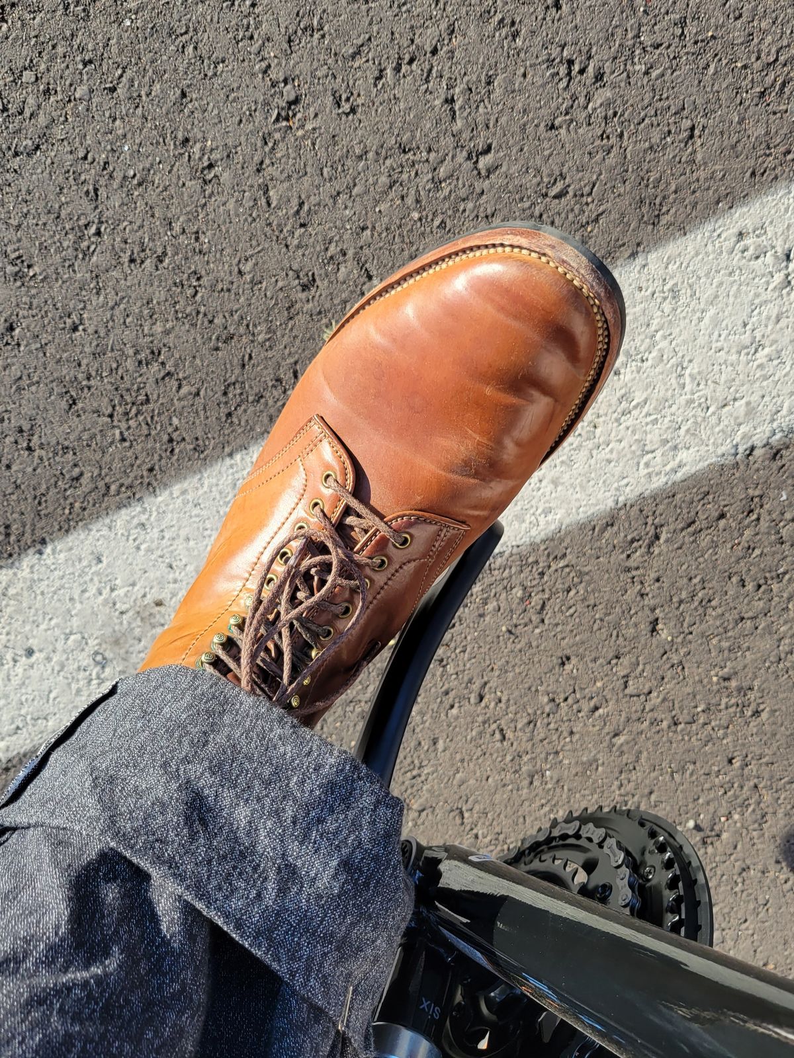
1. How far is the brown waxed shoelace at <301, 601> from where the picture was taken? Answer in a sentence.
From where the picture was taken, the brown waxed shoelace at <301, 601> is about 431 mm away.
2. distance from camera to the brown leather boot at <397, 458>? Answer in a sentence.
The image puts the brown leather boot at <397, 458> at a depth of 447 mm.
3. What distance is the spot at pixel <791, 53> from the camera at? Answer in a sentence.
Looking through the camera, the spot at pixel <791, 53> is about 488 mm away.
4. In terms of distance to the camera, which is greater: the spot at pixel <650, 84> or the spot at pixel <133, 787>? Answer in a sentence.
Of the spot at pixel <650, 84> and the spot at pixel <133, 787>, the one farther from the camera is the spot at pixel <650, 84>.
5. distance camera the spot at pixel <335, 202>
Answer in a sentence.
From the viewpoint of this photo, the spot at pixel <335, 202> is 509 mm away.
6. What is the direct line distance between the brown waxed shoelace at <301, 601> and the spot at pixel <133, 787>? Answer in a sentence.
distance from the brown waxed shoelace at <301, 601> to the spot at pixel <133, 787> is roughly 118 mm
